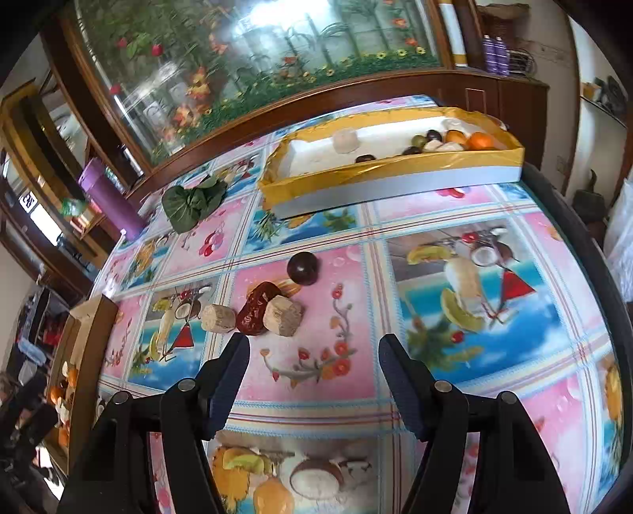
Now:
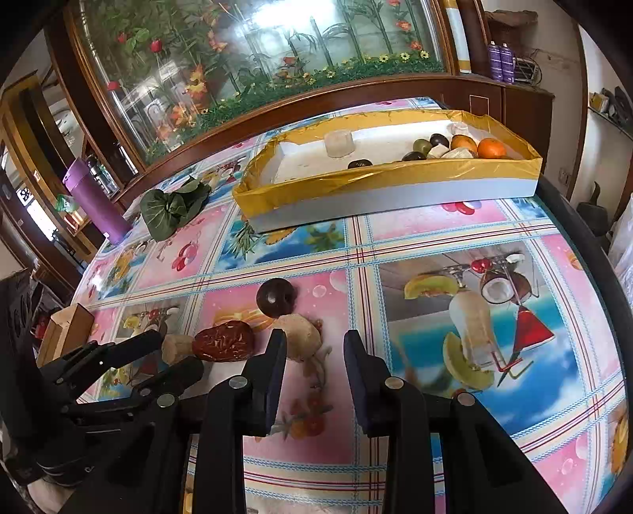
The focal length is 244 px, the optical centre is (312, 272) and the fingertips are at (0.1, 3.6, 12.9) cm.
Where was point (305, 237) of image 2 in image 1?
[322, 220]
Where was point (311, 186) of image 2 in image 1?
[327, 178]
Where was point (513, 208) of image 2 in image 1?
[499, 192]
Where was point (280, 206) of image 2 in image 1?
[300, 195]
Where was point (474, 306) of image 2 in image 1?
[465, 268]
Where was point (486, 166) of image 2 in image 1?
[473, 157]
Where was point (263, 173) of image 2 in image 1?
[280, 168]
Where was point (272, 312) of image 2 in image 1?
[301, 279]
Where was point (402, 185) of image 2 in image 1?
[402, 175]
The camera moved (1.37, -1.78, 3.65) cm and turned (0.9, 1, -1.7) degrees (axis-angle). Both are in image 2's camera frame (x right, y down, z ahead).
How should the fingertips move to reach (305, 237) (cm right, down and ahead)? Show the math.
Match in image 1: (322, 220)
Lens distortion: small
Corrected for the turn = (322, 220) rotated by (-0.9, -1, 1.7) degrees = (319, 224)
Parallax in x = 319 - 305 = 14 px
Pixels from centre = 319 - 312 = 7 px
Depth = (focal length * move right - pixels from centre * move ahead) / parallax = (244 * 1.37 - 7 * 3.65) / 14 = (334.28 - 25.55) / 14 = 308.73 / 14 = 22.1 cm
Right of the camera = (x - centre x) * depth / focal length = (305 - 312) * 22.1 / 244 = -0.6 cm
Down from the camera = (y - centre y) * depth / focal length = (237 - 272) * 22.1 / 244 = -3.2 cm
Offset = (right, down, depth) - fingertips = (-0.6, -3.2, 22.1) - (0.1, 3.6, 12.9) = (-0.7, -6.8, 9.2) cm
Is that point where the fingertips would close? no
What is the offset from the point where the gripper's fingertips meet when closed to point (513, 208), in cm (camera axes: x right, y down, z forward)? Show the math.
Match in image 1: (499, 192)
Lens distortion: too large to triangulate
Depth by eye ~ 15.7 cm
Right of the camera ~ 18.0 cm
Down from the camera ~ -5.7 cm
Offset = (right, down, depth) - fingertips = (18.0, -5.7, 15.7) - (0.1, 3.6, 12.9) = (17.9, -9.3, 2.8) cm
Is that point where the fingertips would close? no
